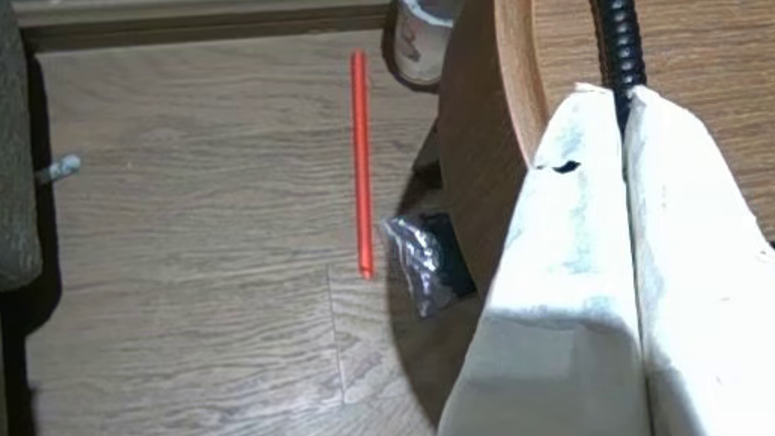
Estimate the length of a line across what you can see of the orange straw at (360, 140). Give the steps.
Actual size: about 23.9 cm
Edges: (357, 51), (366, 278)
Size in the image = sqrt((366 - 357)^2 + (278 - 51)^2) = 227 px
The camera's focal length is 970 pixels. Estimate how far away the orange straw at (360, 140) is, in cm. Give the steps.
Distance = focal length * actual size / size in the image = 970 * 23.9 / 227 = 102.1 cm
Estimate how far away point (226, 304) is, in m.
0.92
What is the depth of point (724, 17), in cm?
40.0
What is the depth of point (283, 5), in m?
0.95
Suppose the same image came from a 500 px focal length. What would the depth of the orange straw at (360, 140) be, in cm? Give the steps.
Distance = focal length * actual size / size in the image = 500 * 23.9 / 227 = 52.6 cm
